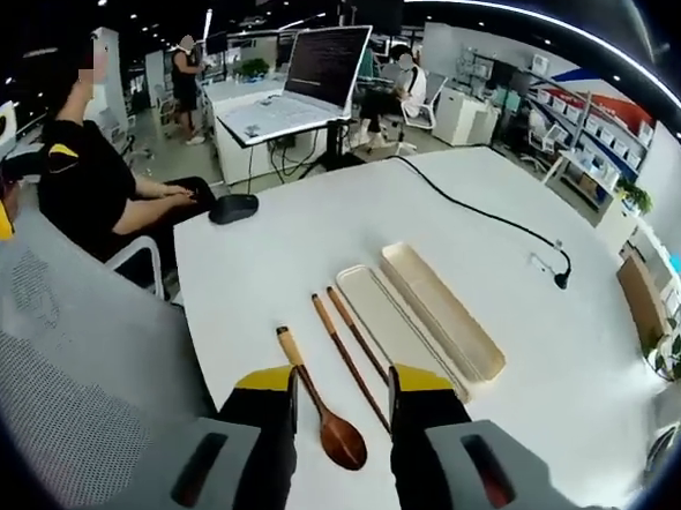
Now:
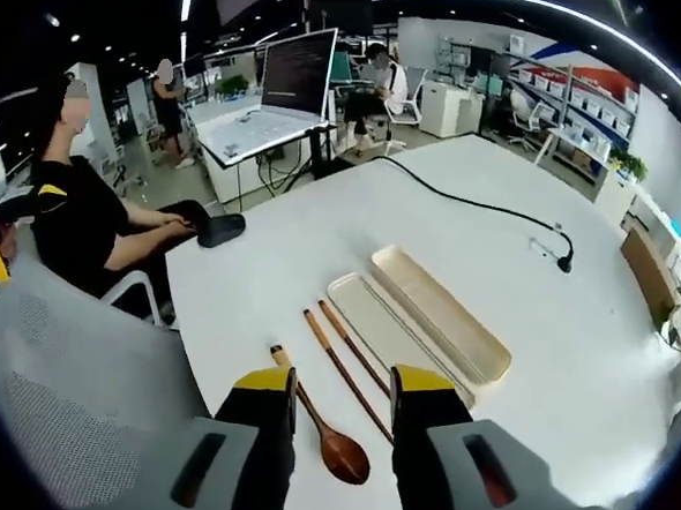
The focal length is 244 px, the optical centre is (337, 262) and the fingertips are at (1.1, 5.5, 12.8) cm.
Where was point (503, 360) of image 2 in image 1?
[497, 362]
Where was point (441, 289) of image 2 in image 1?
[444, 288]
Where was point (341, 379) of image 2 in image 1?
[343, 364]
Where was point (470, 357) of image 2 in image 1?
[468, 355]
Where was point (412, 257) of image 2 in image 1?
[420, 255]
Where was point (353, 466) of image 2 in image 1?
[351, 450]
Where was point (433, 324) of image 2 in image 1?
[436, 321]
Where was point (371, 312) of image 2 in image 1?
[377, 303]
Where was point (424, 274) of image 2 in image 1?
[430, 272]
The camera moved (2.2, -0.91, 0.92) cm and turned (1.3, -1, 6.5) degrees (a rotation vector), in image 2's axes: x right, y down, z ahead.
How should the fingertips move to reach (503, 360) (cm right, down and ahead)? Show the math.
Match in image 1: (497, 362)
Lens distortion: too large to triangulate
Depth: about 22.8 cm
Right of the camera: about 20.3 cm
Down from the camera: about 12.0 cm
Offset = (right, down, depth) - fingertips = (20.3, 12.0, 22.8) - (1.1, 5.5, 12.8) = (19.2, 6.5, 10.0) cm
Would closing now pinch that exact spot? no
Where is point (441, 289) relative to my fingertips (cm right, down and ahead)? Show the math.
Match in image 1: (444, 288)
Lens distortion: too large to triangulate
Depth: about 30.7 cm
Right of the camera: about 14.1 cm
Down from the camera: about 3.6 cm
Offset = (right, down, depth) - fingertips = (14.1, 3.6, 30.7) - (1.1, 5.5, 12.8) = (13.0, -1.9, 17.9) cm
Would closing now pinch that exact spot? no
